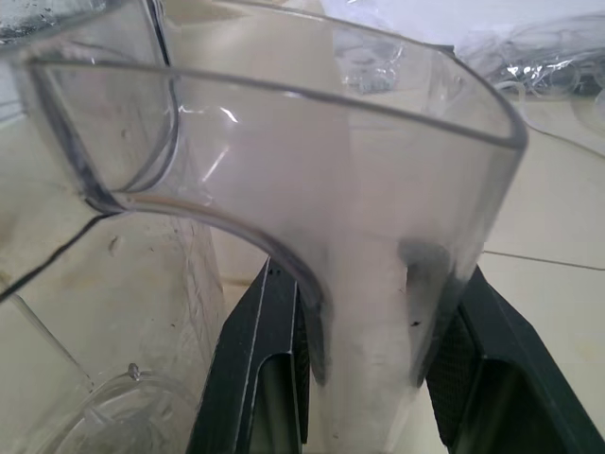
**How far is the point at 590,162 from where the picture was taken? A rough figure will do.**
From where the picture was taken, the point at 590,162 is about 0.32 meters away.

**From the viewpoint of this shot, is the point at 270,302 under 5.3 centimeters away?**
Nope

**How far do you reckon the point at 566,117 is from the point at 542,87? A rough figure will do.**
Taking depth into account, the point at 566,117 and the point at 542,87 are 0.06 meters apart.

